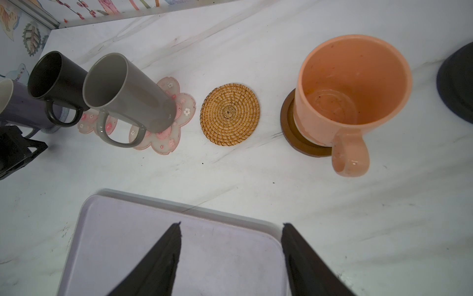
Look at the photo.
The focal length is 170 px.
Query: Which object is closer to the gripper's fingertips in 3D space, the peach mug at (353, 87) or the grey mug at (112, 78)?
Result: The peach mug
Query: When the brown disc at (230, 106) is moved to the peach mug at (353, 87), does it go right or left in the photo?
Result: Right
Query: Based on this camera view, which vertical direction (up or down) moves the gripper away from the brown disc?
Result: Down
